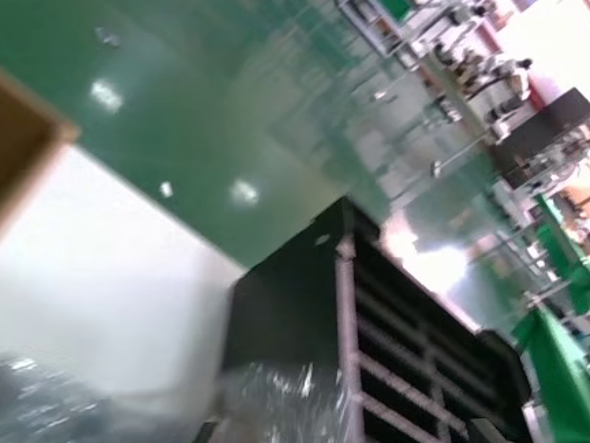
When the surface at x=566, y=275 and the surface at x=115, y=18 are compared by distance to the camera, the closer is the surface at x=115, y=18.
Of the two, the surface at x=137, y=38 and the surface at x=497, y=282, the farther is the surface at x=497, y=282.
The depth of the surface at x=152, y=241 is 53 cm.
